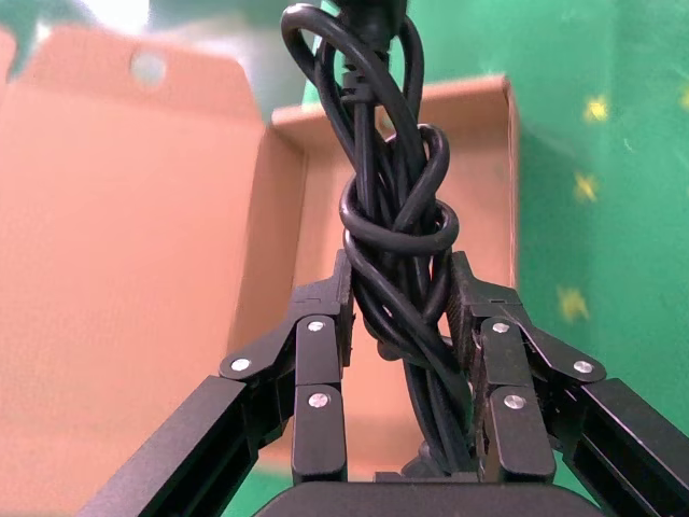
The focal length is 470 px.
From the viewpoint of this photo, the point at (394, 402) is 12.3 inches away.
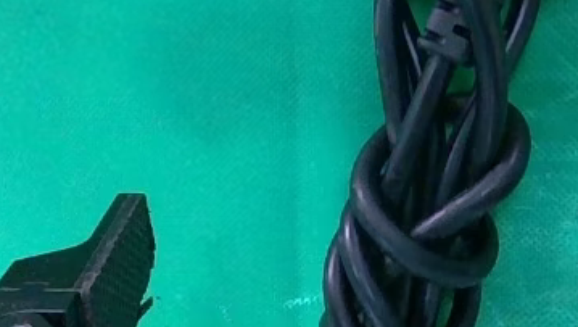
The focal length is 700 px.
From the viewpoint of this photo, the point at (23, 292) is 4.8 inches away.
